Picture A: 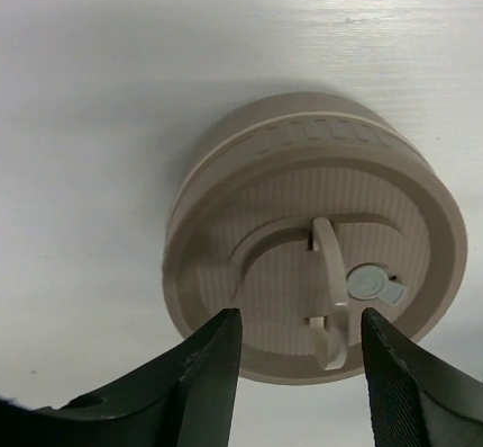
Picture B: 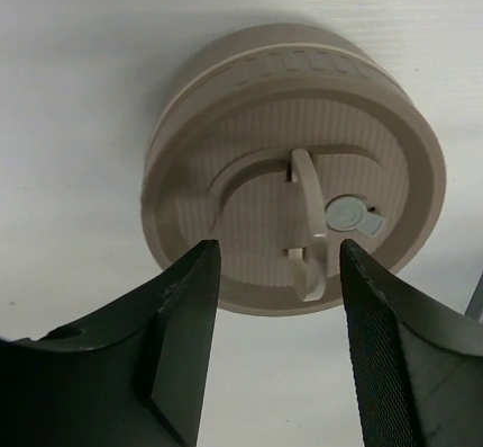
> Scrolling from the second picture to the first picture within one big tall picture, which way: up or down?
up
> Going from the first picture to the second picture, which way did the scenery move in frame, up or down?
up
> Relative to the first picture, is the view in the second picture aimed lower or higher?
lower
